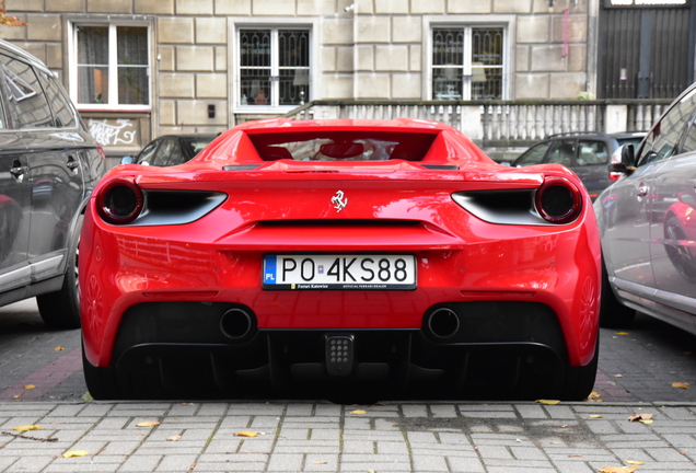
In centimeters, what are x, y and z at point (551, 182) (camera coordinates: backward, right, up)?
(-389, 80, 21)

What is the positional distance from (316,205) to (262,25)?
20014 millimetres

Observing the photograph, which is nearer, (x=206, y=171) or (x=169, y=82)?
(x=206, y=171)

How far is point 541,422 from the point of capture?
12.9 feet

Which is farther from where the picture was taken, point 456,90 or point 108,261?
point 456,90

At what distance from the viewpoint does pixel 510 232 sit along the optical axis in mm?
3799

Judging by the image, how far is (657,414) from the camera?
162 inches

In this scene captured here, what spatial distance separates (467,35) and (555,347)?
19971 mm

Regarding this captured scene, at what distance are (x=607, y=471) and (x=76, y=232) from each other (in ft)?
14.5

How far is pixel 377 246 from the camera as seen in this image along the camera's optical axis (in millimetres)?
3730

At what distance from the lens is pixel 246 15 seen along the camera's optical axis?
74.9ft

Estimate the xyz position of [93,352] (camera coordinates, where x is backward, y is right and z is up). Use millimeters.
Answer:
(-4023, -1033, -469)

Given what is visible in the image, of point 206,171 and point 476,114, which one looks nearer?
point 206,171

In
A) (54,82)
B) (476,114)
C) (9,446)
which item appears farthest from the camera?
(476,114)

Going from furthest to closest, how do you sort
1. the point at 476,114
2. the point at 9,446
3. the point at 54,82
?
1. the point at 476,114
2. the point at 54,82
3. the point at 9,446

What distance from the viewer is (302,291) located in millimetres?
3760

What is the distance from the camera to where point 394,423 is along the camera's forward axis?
3904 mm

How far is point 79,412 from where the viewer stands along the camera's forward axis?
4.11 meters

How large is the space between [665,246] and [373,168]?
2.22 metres

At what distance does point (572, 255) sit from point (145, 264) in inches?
65.4

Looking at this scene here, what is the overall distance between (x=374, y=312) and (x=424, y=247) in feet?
1.02

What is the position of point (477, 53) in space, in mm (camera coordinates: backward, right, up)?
(-23188, 3033, 4287)

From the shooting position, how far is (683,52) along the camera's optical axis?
78.0ft
